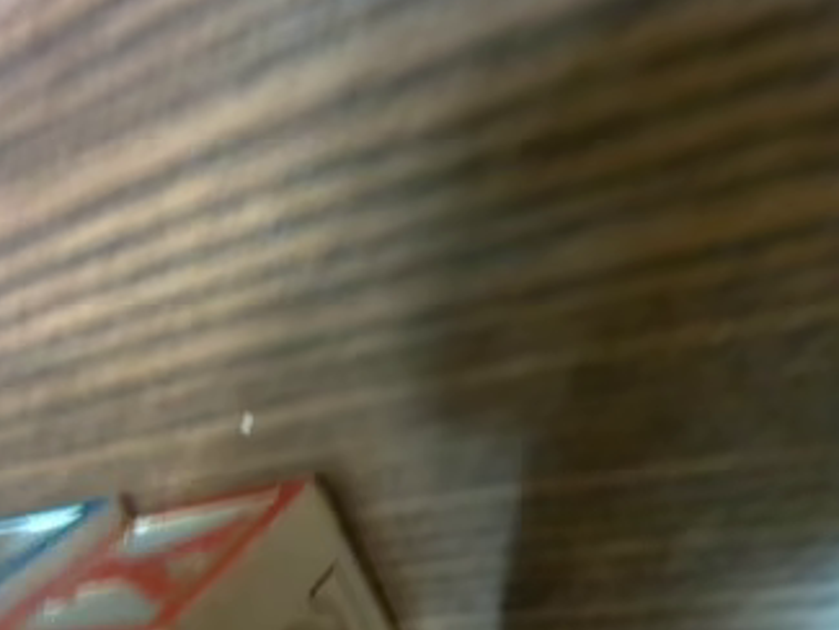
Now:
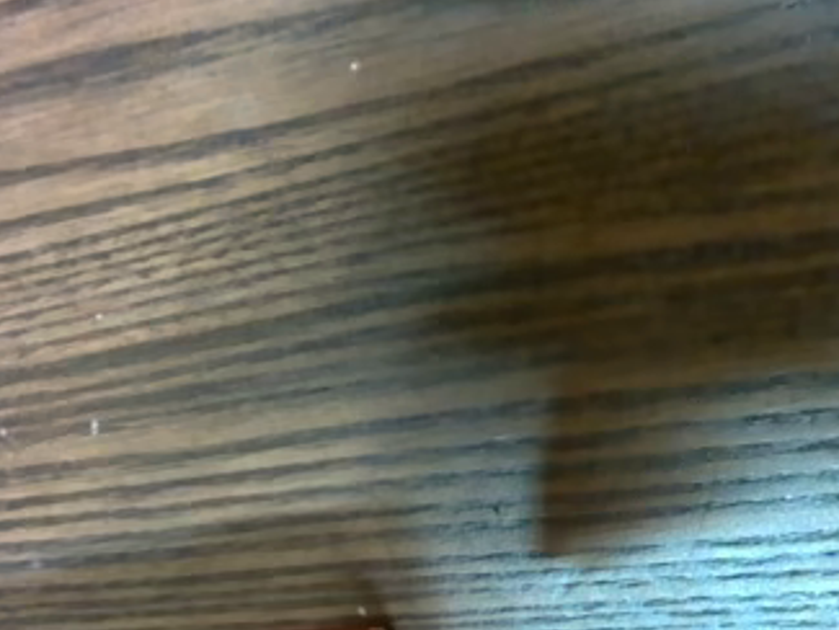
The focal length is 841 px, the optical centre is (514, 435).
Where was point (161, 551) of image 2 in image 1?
[24, 375]
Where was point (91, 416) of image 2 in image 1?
out of view
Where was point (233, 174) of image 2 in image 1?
out of view
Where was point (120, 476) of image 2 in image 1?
out of view
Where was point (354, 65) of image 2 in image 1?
out of view
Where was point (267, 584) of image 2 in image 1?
[139, 404]
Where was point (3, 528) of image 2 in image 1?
out of view
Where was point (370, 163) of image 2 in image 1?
out of view
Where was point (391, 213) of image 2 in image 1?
out of view
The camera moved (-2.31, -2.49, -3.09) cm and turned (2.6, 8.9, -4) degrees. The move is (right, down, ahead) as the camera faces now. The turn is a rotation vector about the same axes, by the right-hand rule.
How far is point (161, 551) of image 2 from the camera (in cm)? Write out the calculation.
In image 1: (24, 375)
Lens distortion: small
Corrected for the turn = (24, 375) rotated by (-2.6, -8.9, 4) degrees = (-163, 366)
Disparity in x = -163 - 161 = -324 px
Pixels from centre = -163 - 514 = -677 px
Depth = (focal length * move right - pixels from centre * move ahead) / disparity = (841 * (-2.31) - (-677) * (-3.09)) / (-324) = (-1942.71 - 2091.93) / (-324) = -4034.64 / (-324) = 12.5 cm
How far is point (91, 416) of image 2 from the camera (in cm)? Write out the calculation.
In image 1: out of view, so can't triangulate
Depth by eye: about 11.7 cm
